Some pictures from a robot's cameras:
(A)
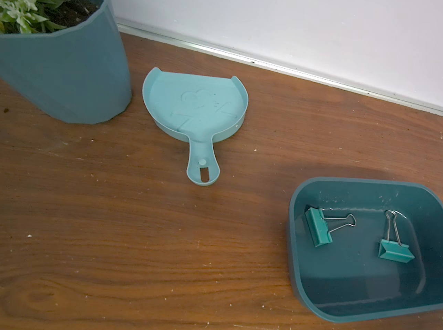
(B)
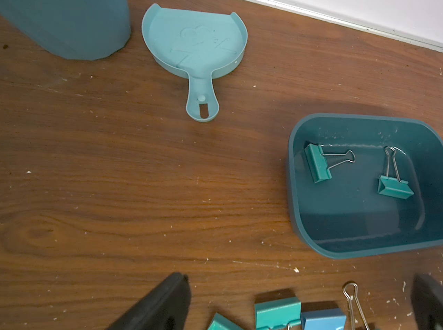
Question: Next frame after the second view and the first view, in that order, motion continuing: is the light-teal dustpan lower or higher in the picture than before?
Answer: lower

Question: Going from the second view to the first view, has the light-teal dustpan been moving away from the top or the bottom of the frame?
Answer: the top

